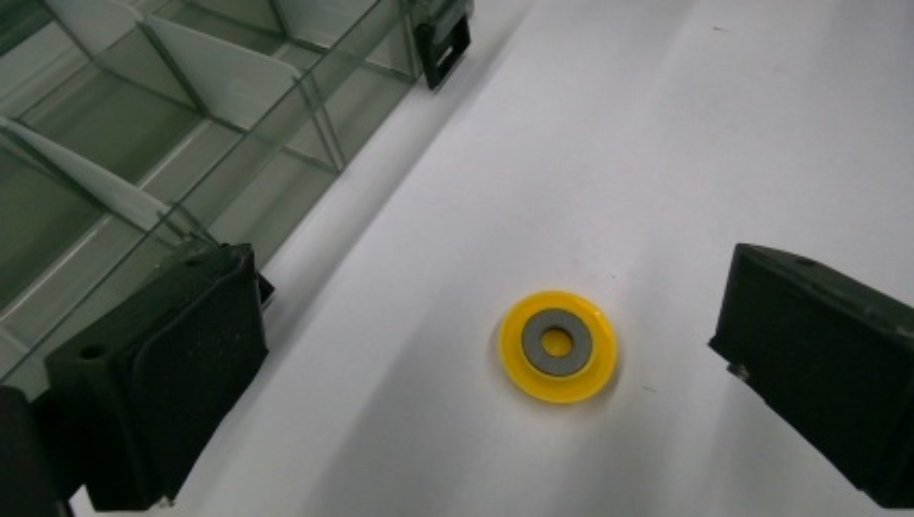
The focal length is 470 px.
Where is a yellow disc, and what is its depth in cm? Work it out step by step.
Pixel: (559, 390)
Edges: (499, 346), (615, 346)
Span in pixels = 615 - 499 = 116 px
True span: about 2.9 cm
Depth = focal length * true span / span in pixels = 470 * 2.9 / 116 = 11.8 cm
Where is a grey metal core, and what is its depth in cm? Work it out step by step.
Pixel: (552, 317)
Edges: (531, 317), (580, 365)
Span in pixels = sqrt((580 - 531)^2 + (365 - 317)^2) = 69 px
True span: about 1.7 cm
Depth = focal length * true span / span in pixels = 470 * 1.7 / 69 = 11.6 cm
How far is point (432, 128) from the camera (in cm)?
16.7
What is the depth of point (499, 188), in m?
0.152
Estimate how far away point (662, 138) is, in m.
0.158
